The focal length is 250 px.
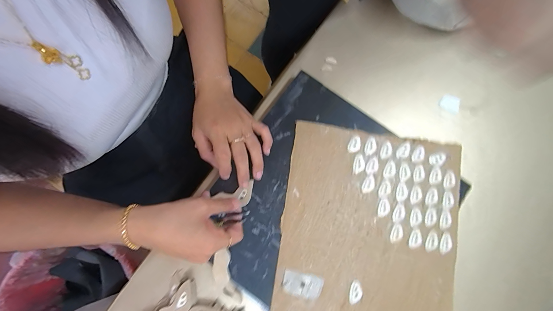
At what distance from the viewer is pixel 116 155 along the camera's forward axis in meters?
0.380

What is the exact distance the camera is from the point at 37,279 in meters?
0.770

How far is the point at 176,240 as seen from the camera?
0.272 meters

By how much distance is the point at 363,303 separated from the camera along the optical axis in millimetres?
326

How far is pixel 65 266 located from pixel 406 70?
42.25 inches

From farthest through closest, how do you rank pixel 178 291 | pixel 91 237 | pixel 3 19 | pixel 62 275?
1. pixel 62 275
2. pixel 178 291
3. pixel 91 237
4. pixel 3 19

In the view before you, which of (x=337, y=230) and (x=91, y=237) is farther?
(x=337, y=230)

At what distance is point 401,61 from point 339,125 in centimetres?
16.5

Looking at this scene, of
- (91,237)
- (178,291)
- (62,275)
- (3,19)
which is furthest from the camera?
(62,275)

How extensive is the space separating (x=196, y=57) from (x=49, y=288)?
3.040 feet

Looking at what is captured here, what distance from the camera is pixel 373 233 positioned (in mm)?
342

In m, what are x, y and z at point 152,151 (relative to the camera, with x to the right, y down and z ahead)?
(-0.194, -0.006, 0.390)

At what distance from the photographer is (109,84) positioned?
0.745 ft

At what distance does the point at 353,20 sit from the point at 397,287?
418 millimetres

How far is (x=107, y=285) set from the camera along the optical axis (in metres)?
0.761

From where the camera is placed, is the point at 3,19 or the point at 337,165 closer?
the point at 3,19

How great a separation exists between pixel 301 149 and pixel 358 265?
0.176m

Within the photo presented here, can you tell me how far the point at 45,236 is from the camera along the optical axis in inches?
10.67

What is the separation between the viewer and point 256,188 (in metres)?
0.354

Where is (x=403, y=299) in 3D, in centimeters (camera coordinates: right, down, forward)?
(16.6, 18.9, 32.6)

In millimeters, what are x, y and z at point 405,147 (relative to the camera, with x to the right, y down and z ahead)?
(187, -12, 362)
